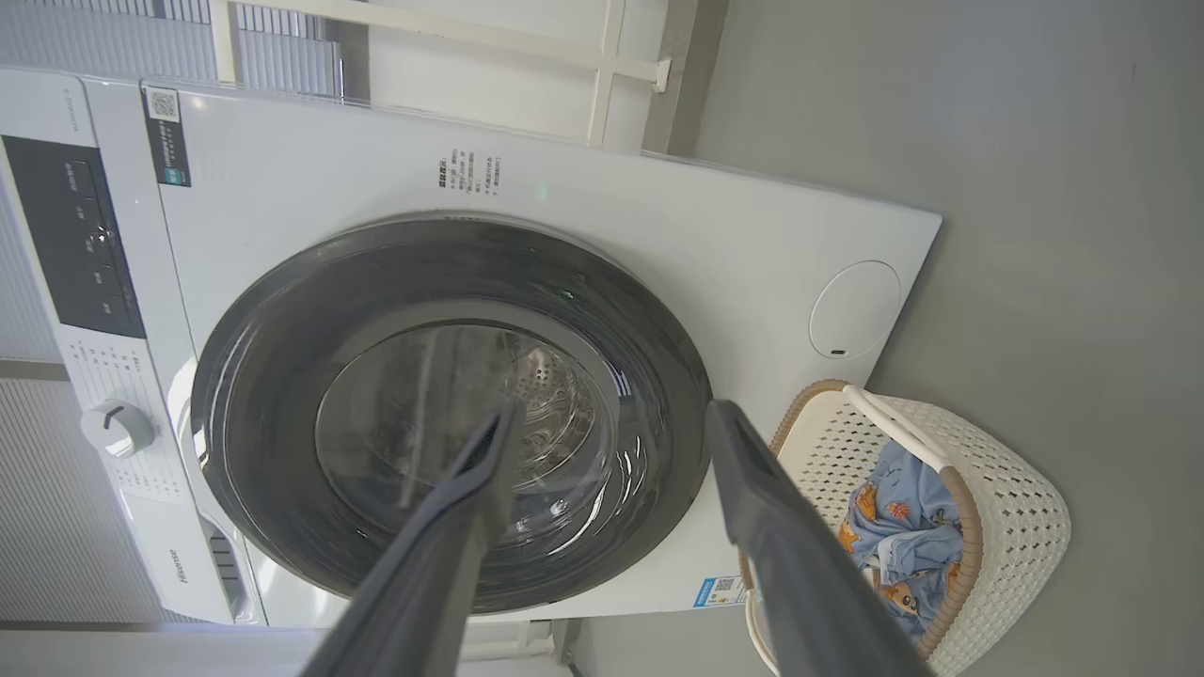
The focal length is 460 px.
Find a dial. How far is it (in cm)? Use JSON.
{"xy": [118, 429], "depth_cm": 37.5}
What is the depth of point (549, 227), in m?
0.366
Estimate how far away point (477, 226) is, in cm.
31.6
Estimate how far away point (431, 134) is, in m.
0.325
